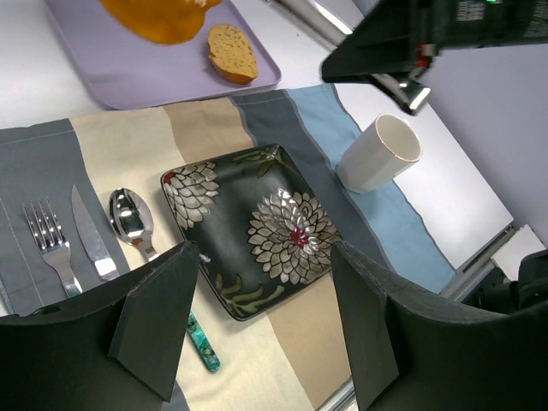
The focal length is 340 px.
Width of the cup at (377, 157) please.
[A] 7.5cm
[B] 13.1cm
A
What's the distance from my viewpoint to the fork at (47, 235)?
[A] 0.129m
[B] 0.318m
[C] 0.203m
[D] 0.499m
B
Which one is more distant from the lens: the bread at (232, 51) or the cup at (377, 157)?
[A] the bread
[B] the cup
A
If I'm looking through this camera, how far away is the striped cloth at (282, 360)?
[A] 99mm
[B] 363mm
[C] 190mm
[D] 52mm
B
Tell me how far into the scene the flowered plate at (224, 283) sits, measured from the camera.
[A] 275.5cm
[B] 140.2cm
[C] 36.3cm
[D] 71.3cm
C
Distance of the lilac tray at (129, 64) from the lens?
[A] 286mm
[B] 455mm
B
